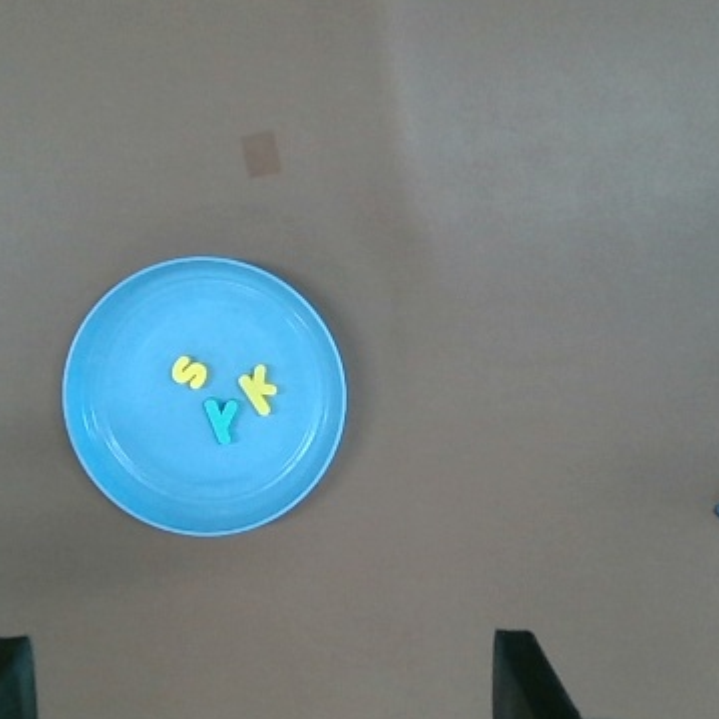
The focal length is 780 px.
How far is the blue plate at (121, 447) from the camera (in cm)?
54.5
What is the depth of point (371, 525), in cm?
57.8
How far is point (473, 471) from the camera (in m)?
0.575
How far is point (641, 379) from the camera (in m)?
0.569
